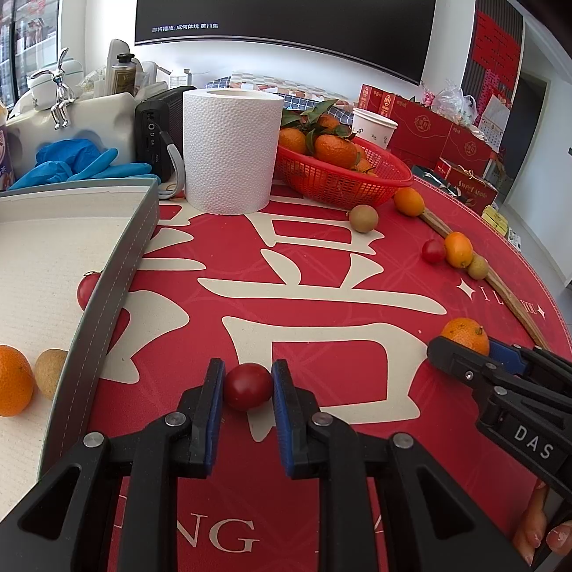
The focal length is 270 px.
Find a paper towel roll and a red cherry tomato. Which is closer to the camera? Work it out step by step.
Paper towel roll: at (231, 150), depth ≈ 17.2 cm
Red cherry tomato: at (247, 386), depth ≈ 10.2 cm
Comparison: 10.2 < 17.2
Answer: red cherry tomato
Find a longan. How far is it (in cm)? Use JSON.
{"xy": [51, 368], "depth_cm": 9.1}
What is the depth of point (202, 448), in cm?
6.6
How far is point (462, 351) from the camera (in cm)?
11.0
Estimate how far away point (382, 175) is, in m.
0.272
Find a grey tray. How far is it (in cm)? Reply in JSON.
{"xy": [112, 282], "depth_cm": 12.5}
